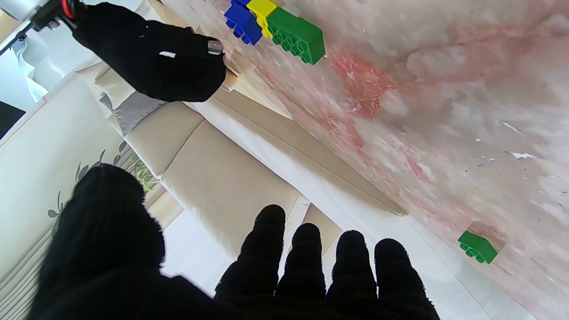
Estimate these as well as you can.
1. Tell me the distance from the viewpoint to the blue brick near (242, 19). Report lengths in inches.
Approx. 10.6 inches.
2. How far from the camera would you say the spot at (170, 181) is? Report lengths in inches.
Approx. 25.3 inches.
3. Depth check: which is nearer the camera, the spot at (116, 161) or the spot at (304, 201)?
The spot at (304, 201).
